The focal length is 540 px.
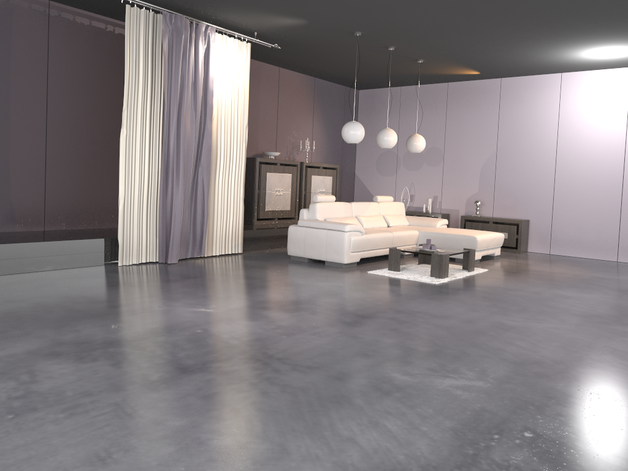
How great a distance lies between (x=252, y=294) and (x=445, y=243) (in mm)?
3713

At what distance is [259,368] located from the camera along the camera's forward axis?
2.94 metres

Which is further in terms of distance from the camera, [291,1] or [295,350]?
[291,1]

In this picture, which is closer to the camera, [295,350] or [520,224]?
[295,350]

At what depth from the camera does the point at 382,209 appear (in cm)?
836

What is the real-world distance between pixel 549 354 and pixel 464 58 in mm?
5829

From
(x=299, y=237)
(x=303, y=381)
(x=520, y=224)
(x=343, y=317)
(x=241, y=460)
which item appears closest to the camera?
(x=241, y=460)

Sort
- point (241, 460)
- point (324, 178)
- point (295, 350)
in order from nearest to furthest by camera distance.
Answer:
1. point (241, 460)
2. point (295, 350)
3. point (324, 178)

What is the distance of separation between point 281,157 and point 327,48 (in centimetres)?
235

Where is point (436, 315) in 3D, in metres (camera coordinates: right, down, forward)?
(0.98, 0.85, 4.34)

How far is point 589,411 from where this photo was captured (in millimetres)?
2547

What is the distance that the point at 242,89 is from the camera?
725 centimetres

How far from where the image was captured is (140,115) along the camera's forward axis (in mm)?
6064

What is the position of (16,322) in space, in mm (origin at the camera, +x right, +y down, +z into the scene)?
(-1978, 755, 3609)

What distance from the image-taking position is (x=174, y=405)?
7.90ft

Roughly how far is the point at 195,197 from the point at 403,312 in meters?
3.32

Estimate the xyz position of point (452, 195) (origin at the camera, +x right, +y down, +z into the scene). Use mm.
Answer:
(2589, -237, 10125)

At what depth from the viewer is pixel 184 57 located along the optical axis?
6291 mm

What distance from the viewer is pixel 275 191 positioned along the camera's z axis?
8.98 metres

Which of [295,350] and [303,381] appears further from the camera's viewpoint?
[295,350]

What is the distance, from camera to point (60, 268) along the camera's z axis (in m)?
5.62

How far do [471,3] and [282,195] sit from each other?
4.44m

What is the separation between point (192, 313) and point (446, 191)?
23.4 feet
